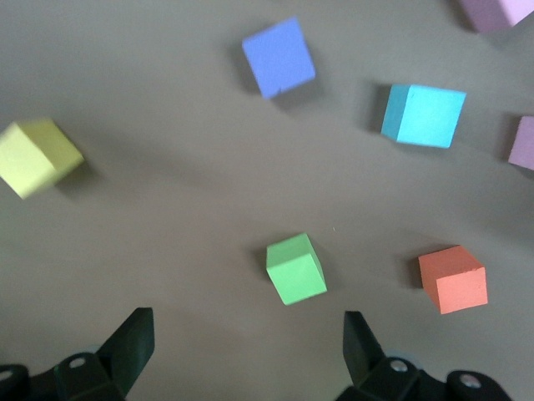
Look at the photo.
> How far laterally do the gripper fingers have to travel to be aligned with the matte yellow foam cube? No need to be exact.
Something like 25 cm left.
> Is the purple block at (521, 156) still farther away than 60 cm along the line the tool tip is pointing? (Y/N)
N
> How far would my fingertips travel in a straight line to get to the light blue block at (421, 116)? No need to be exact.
Roughly 30 cm.
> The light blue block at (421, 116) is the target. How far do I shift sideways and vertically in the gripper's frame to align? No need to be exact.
Go 17 cm right and 14 cm up.
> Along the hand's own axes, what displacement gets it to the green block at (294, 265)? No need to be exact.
The TCP reaches the green block at (294, 265) after a tool-frame translation of 4 cm right, 4 cm down and 24 cm forward.
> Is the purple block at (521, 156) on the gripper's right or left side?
Right for the purple block at (521, 156).
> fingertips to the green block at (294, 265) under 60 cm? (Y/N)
Y
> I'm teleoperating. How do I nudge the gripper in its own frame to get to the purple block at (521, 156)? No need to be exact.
Move 33 cm right, 10 cm up and 25 cm forward.
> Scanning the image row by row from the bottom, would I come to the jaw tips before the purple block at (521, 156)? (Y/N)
Y.
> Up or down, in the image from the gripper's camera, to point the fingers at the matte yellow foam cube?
Up, as the camera sees it.
